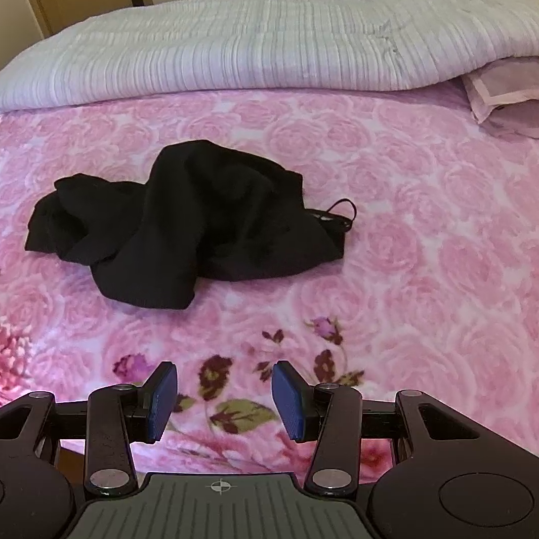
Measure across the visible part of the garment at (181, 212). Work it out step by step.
Actual span ≈ 20.2 cm
Edge pixels: (162, 148), (202, 278)
Span in pixels = √((202 − 162)² + (278 − 148)²) = 136 px
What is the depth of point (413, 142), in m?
0.685
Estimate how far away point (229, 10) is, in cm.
97.5
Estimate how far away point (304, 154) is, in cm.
70.8
